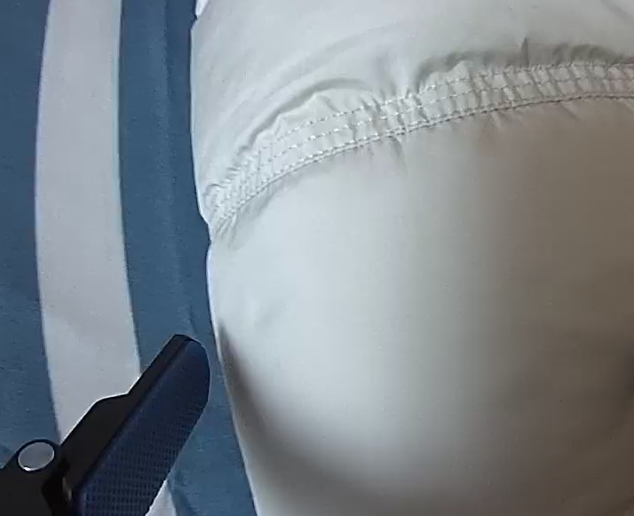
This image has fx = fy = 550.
In this photo, of the spot at pixel <198, 480> and the spot at pixel <416, 388>, the more distant one is the spot at pixel <198, 480>.
In this photo, of the spot at pixel <471, 178> and the spot at pixel <43, 7>, the more distant one is the spot at pixel <43, 7>.
In this photo, of the spot at pixel <59, 29> and the spot at pixel <433, 411>, the more distant one is the spot at pixel <59, 29>.
The camera sees the spot at pixel <194, 363> at a depth of 10.9 cm.
The spot at pixel <59, 29> lies at a distance from the spot at pixel <43, 7> of about 1.1 cm.
